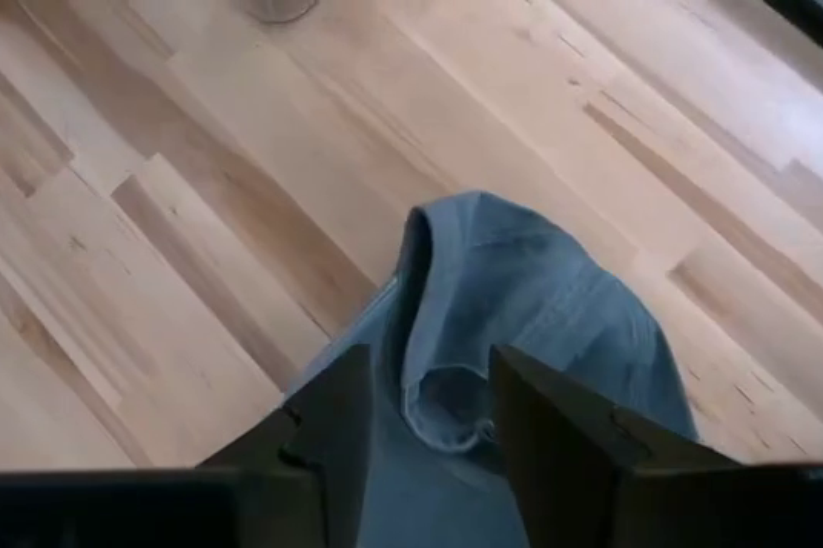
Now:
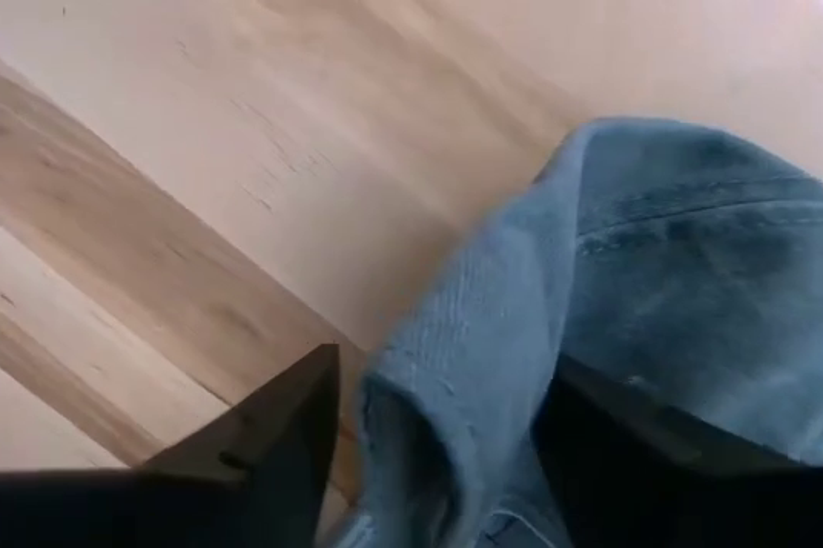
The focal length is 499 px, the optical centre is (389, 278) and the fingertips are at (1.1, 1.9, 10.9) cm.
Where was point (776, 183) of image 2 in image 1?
[547, 225]
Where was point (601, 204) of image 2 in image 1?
[485, 230]
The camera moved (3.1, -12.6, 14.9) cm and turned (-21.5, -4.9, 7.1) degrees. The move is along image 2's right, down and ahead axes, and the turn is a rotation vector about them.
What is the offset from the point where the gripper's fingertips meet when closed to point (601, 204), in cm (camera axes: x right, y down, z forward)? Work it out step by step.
Same point in image 1: (485, 230)
Lens distortion: small
Corrected for the turn = (485, 230) rotated by (21.5, 4.9, -7.1) degrees = (525, 4)
Parallax in y = 4 − 204 = -200 px
Pixels from centre = 4 − 278 = -274 px
Depth = (focal length × move down − pixels from centre × move ahead) / parallax = (499 × (-12.6) − (-274) × 14.9) / (-200) = (-6287.4 − (-4082.6)) / (-200) = -2204.8 / (-200) = 11.0 cm
Right of the camera = (x − centre x) × depth / focal length = (601 − 389) × 11.0 / 499 = 4.7 cm
Down from the camera = (y − centre y) × depth / focal length = (204 − 278) × 11.0 / 499 = -1.6 cm
From the fingertips = (right, down, depth) − fingertips = (4.7, -1.6, 11.0) − (1.1, 1.9, 10.9) = (3.6, -3.5, 0.1) cm
Would the fingertips close on that exact spot? no
